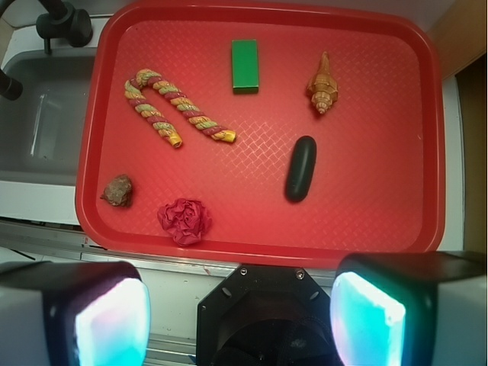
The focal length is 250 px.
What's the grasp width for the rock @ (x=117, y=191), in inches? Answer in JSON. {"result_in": 1.1}
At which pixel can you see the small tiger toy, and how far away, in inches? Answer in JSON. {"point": null, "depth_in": null}
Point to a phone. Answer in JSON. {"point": null}
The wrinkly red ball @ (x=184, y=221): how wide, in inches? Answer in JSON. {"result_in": 1.8}
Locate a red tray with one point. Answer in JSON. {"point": [381, 115]}
